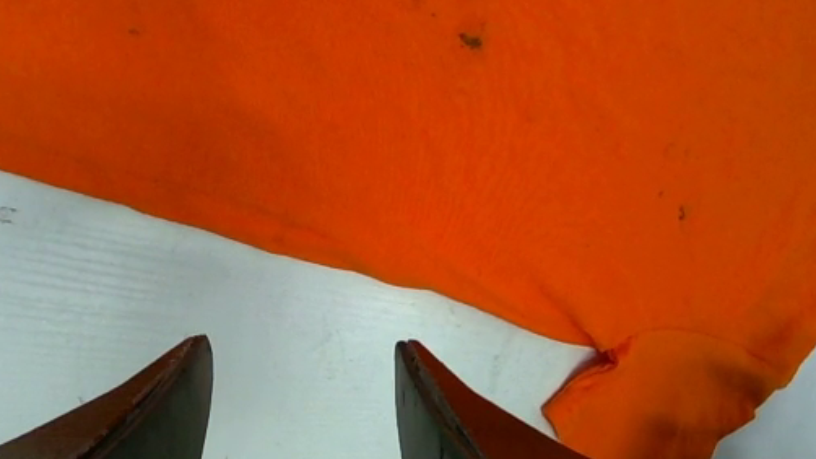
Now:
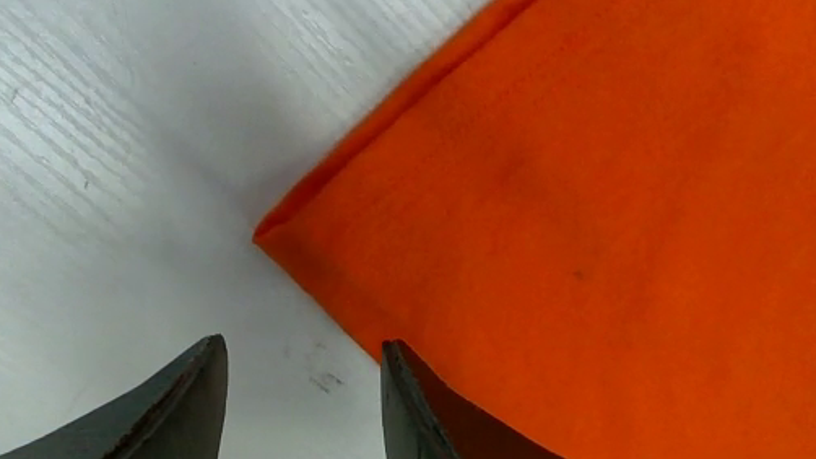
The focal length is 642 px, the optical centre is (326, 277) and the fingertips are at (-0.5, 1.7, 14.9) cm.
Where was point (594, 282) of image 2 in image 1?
[151, 32]
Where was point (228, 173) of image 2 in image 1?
out of view
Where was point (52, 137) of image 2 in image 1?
out of view
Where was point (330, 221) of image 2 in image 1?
out of view
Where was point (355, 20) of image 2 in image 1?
out of view
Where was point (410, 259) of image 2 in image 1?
out of view
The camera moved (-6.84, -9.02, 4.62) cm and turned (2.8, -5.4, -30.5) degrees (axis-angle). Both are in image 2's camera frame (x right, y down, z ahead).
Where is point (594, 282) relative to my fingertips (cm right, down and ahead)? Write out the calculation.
Match in image 1: (151, 32)
Lens distortion: small
Without the rotation = (151, 32) rotated by (-2.8, 5.4, 30.5) degrees = (349, 31)
Parallax in y = 31 - 282 = -251 px
Pixels from centre = 31 - 277 = -246 px
Depth = (focal length * move down - pixels from centre * move ahead) / parallax = (642 * (-9.02) - (-246) * 4.62) / (-251) = (-5790.84 - (-1136.52)) / (-251) = -4654.32 / (-251) = 18.5 cm
Right of the camera = (x - centre x) * depth / focal length = (594 - 326) * 18.5 / 642 = 7.7 cm
Down from the camera = (y - centre y) * depth / focal length = (282 - 277) * 18.5 / 642 = 0.1 cm
Offset = (right, down, depth) - fingertips = (7.7, 0.1, 18.5) - (-0.5, 1.7, 14.9) = (8.2, -1.6, 3.6) cm
Would the fingertips close on that exact spot? no
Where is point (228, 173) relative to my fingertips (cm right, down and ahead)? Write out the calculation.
Match in image 1: out of view, so can't triangulate
Depth ~ 15.6 cm
Right of the camera = (x - centre x) * depth / focal length = (228 - 326) * 15.6 / 642 = -2.4 cm
Down from the camera = (y - centre y) * depth / focal length = (173 - 277) * 15.6 / 642 = -2.5 cm
Offset = (right, down, depth) - fingertips = (-2.4, -2.5, 15.6) - (-0.5, 1.7, 14.9) = (-1.9, -4.2, 0.7) cm
Would the fingertips close on that exact spot? no
